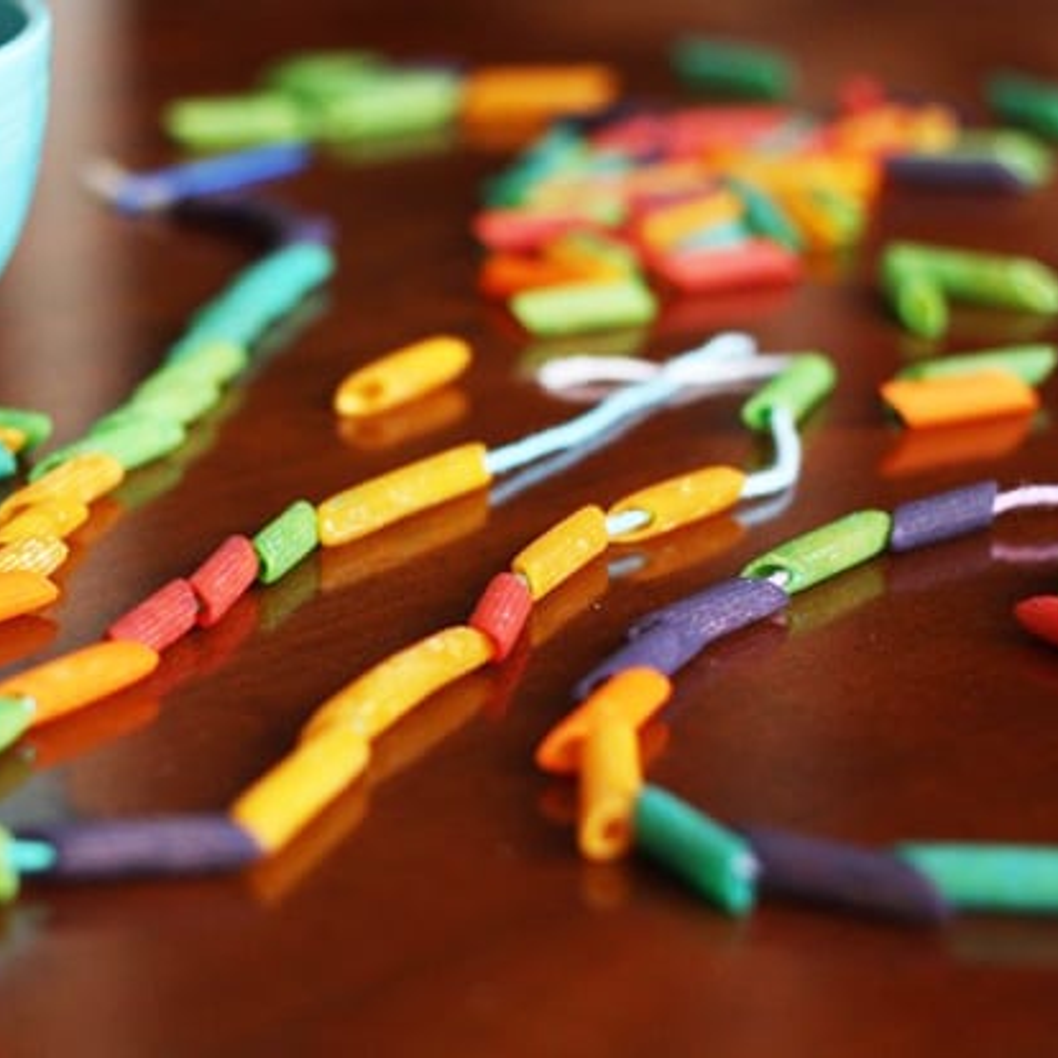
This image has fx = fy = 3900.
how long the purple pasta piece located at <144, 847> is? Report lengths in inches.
1.5

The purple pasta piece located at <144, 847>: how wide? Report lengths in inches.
0.4

